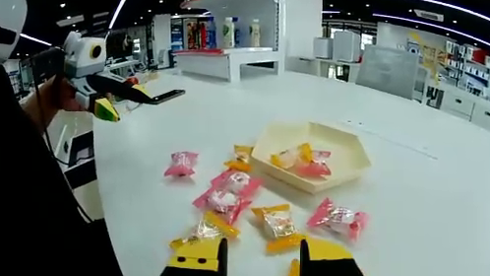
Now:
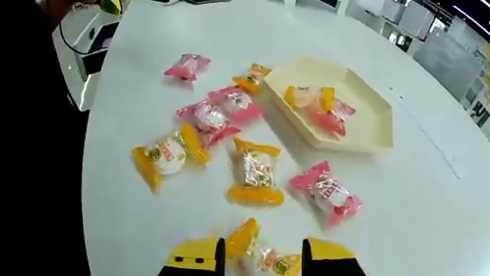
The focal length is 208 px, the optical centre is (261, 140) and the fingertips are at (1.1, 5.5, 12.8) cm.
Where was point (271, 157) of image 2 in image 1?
[285, 211]
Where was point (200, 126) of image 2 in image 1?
[219, 209]
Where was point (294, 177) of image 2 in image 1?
[309, 219]
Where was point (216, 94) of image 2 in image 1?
[218, 180]
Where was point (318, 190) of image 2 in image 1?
[331, 219]
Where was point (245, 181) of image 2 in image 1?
[276, 236]
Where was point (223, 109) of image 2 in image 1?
[229, 190]
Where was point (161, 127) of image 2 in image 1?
[186, 219]
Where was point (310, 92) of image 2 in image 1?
[290, 153]
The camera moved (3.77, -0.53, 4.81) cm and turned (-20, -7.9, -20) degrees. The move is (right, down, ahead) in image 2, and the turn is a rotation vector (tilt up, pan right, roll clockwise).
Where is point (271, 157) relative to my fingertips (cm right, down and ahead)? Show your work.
In image 1: (285, 211)
Lens distortion: small
Without the rotation = (285, 211) rotated by (20, 7.9, 20) degrees = (299, 146)
Parallax in x = 299 − 271 = 28 px
Pixels from centre = 299 − 261 = 38 px
Depth = (focal length × move right − pixels from centre × move ahead) ÷ parallax = (208 × 3.77 − 38 × 4.81) ÷ 28 = (784.16 − 182.78) ÷ 28 = 601.38 ÷ 28 = 21.5 cm
Right of the camera = (x − centre x) × depth ÷ focal length = (271 − 261) × 21.5 ÷ 208 = 1.0 cm
Down from the camera = (y − centre y) × depth ÷ focal length = (157 − 140) × 21.5 ÷ 208 = 1.8 cm
From the fingertips = (right, down, depth) − fingertips = (1.0, 1.8, 21.5) − (1.1, 5.5, 12.8) = (-0.1, -3.7, 8.7) cm
Between the fingers? no
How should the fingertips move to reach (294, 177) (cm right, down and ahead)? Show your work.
In image 1: (309, 219)
Lens distortion: small
Without the rotation = (309, 219) rotated by (20, 7.9, 20) degrees = (318, 161)
Parallax in x = 318 − 294 = 24 px
Pixels from centre = 318 − 261 = 57 px
Depth = (focal length × move right − pixels from centre × move ahead) ÷ parallax = (208 × 3.77 − 57 × 4.81) ÷ 24 = (784.16 − 274.17) ÷ 24 = 509.99 ÷ 24 = 21.2 cm
Right of the camera = (x − centre x) × depth ÷ focal length = (294 − 261) × 21.2 ÷ 208 = 3.4 cm
Down from the camera = (y − centre y) × depth ÷ focal length = (177 − 140) × 21.2 ÷ 208 = 3.8 cm
From the fingertips = (right, down, depth) − fingertips = (3.4, 3.8, 21.2) − (1.1, 5.5, 12.8) = (2.3, -1.7, 8.4) cm
Between the fingers? no
